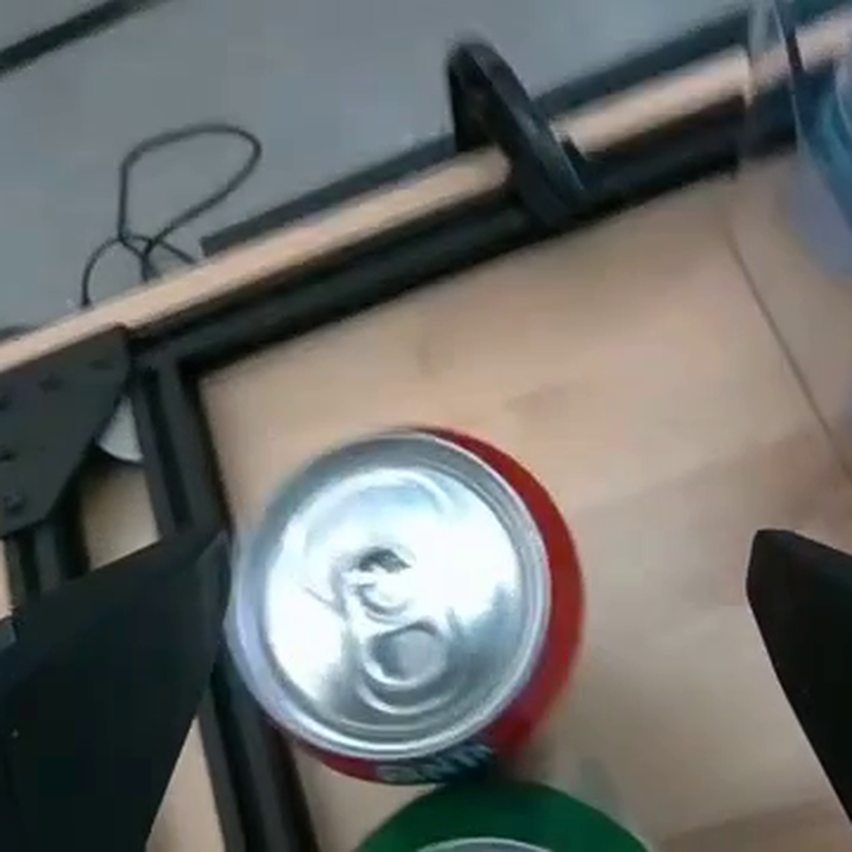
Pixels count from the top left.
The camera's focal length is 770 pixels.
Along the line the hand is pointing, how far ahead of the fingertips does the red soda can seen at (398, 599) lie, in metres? 0.015 m
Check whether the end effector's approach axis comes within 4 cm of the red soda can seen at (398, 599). yes
